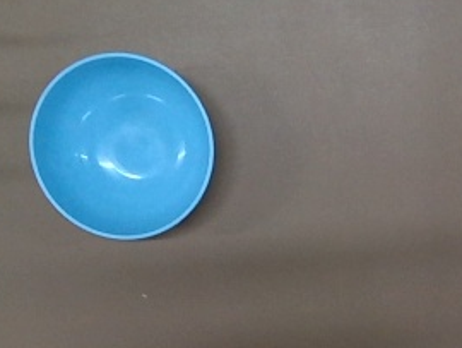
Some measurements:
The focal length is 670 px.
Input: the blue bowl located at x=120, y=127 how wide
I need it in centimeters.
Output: 13.3 centimetres.
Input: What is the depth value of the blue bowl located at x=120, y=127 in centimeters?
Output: 51.5 centimetres.
